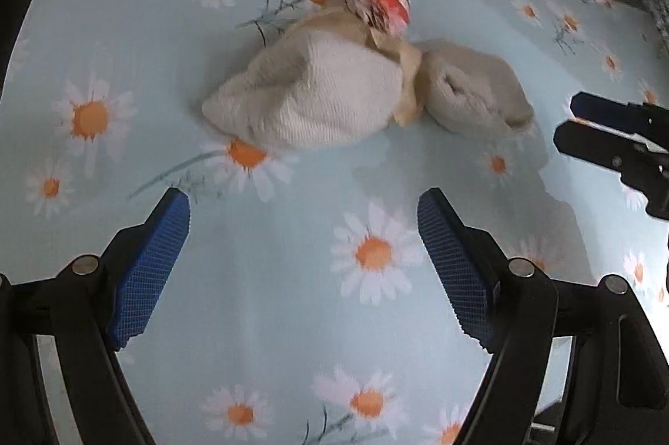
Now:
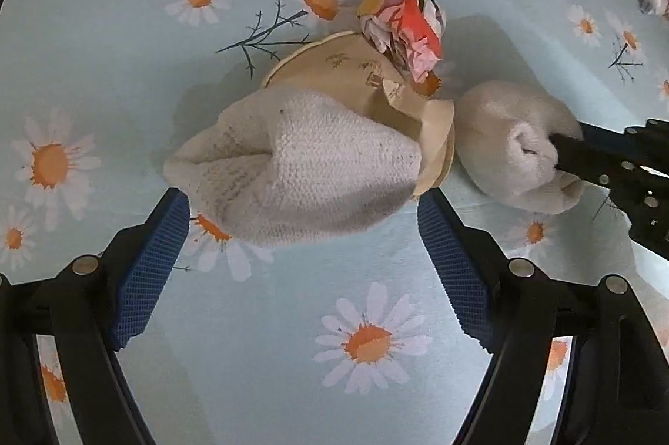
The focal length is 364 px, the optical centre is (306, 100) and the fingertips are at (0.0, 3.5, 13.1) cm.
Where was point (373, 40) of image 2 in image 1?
[358, 13]
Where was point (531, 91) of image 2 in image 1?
[485, 57]
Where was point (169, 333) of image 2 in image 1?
[204, 254]
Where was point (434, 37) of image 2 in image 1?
[404, 10]
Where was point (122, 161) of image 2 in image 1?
[159, 110]
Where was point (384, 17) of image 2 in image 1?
out of view
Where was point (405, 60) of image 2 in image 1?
[383, 25]
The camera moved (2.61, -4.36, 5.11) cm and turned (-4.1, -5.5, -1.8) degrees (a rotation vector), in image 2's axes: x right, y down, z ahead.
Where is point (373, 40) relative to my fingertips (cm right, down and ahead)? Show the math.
Same point in image 1: (358, 13)
Lens distortion: small
Corrected for the turn = (358, 13) rotated by (4.1, 5.5, 1.8) degrees = (399, -15)
Parallax in y = -15 - 40 = -55 px
Pixels from centre = -15 - 100 = -115 px
Depth = (focal length * move down - pixels from centre * move ahead) / parallax = (364 * (-4.36) - (-115) * 5.11) / (-55) = (-1587.04 - (-587.65)) / (-55) = -999.39 / (-55) = 18.2 cm
Right of the camera = (x - centre x) * depth / focal length = (373 - 306) * 18.2 / 364 = 3.3 cm
Down from the camera = (y - centre y) * depth / focal length = (40 - 100) * 18.2 / 364 = -3.0 cm
From the fingertips = (right, down, depth) - fingertips = (3.3, -3.0, 18.2) - (0.0, 3.5, 13.1) = (3.3, -6.5, 5.1) cm
Would the fingertips close on that exact spot? no
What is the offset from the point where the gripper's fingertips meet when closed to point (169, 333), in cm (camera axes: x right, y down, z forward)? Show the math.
Same point in image 1: (204, 254)
Lens distortion: too large to triangulate
Estimated depth ~ 14.4 cm
Right of the camera ~ -6.8 cm
Down from the camera ~ 11.6 cm
From the fingertips = (right, down, depth) - fingertips = (-6.8, 11.6, 14.4) - (0.0, 3.5, 13.1) = (-6.8, 8.1, 1.3) cm
Would the fingertips close on that exact spot? no
